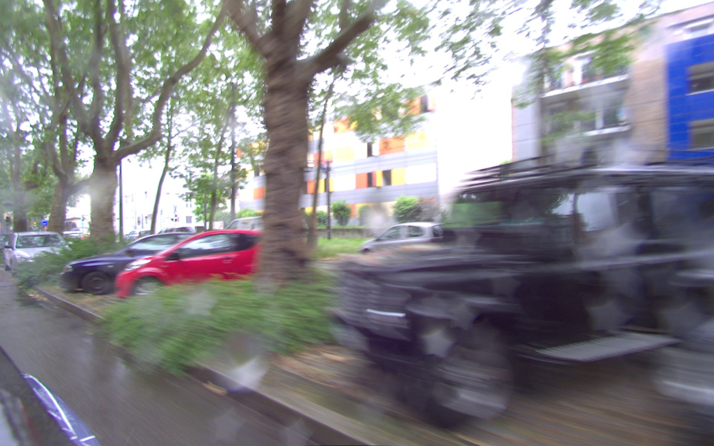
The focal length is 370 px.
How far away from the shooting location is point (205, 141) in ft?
89.7

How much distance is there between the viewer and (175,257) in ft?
24.3

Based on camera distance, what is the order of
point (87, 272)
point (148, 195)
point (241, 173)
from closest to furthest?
point (87, 272) → point (241, 173) → point (148, 195)

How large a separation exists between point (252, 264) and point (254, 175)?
40.3 meters

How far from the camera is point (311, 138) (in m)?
5.85

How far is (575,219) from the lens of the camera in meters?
2.71

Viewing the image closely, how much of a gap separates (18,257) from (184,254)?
663 centimetres

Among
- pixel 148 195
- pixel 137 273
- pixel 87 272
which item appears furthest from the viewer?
pixel 148 195

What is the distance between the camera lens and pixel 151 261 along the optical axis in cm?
724

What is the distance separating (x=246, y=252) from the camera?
25.9 feet

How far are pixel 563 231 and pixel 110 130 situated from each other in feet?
43.0

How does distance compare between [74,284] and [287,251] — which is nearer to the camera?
[287,251]

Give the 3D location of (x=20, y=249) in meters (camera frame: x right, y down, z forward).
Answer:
(-9.28, 0.76, 10.39)

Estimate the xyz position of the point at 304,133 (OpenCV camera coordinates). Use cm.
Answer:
(-72, -131, 568)

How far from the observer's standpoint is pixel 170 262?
7.35 metres

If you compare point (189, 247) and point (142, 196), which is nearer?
point (189, 247)

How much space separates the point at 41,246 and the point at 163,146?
22.5 m

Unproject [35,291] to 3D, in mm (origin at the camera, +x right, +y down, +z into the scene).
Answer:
(-7706, 1649, 9064)

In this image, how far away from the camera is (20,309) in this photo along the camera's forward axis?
1025 centimetres

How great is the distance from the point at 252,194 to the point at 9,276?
3559 cm

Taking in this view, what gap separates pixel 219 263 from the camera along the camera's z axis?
25.2ft

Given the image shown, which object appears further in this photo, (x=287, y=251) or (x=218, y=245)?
(x=218, y=245)

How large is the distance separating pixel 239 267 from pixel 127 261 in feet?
6.94
